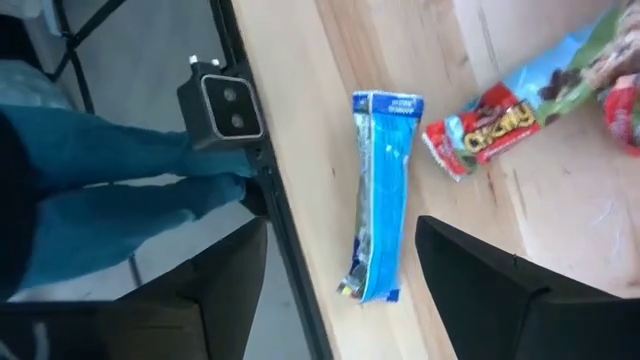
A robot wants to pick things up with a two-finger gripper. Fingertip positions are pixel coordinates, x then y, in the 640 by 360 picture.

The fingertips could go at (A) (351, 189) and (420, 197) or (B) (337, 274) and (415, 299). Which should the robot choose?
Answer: A

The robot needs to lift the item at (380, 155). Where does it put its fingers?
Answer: [[343, 197], [427, 211]]

